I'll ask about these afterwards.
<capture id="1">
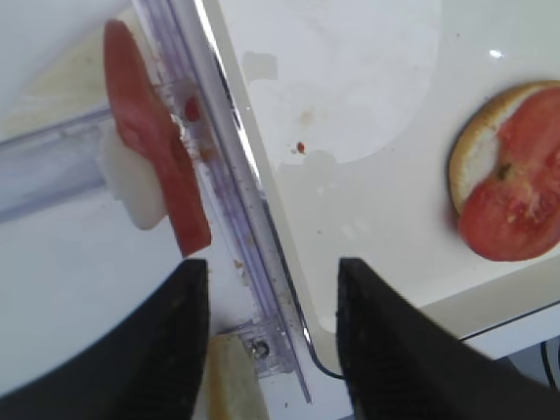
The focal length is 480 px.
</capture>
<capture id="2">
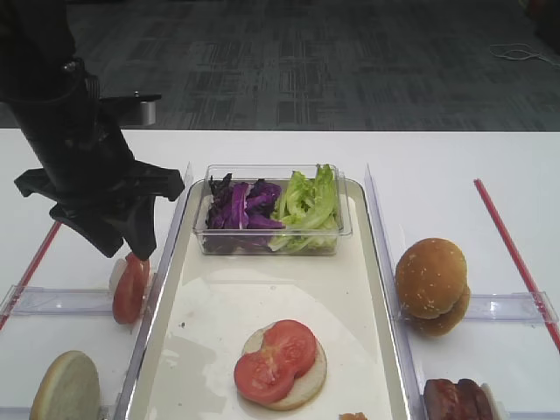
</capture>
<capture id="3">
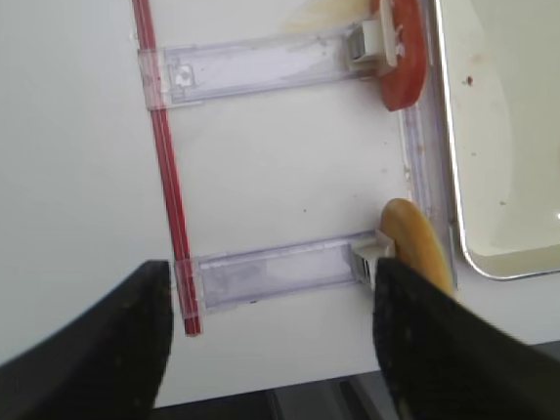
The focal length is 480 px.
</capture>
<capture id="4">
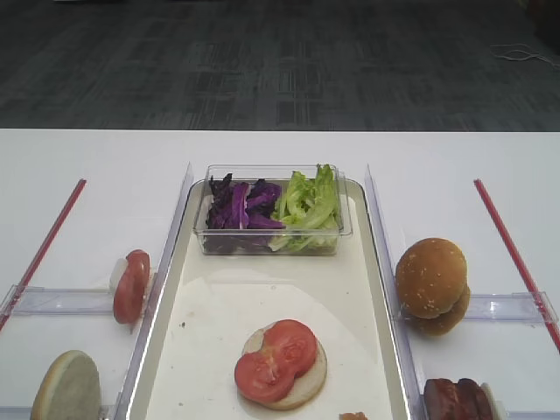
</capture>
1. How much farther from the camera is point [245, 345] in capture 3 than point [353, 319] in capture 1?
23.7 cm.
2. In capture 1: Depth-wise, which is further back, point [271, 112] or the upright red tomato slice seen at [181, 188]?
Point [271, 112].
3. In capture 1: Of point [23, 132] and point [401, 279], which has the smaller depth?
Point [23, 132].
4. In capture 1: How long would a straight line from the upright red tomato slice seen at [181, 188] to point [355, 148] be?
10.5 cm.
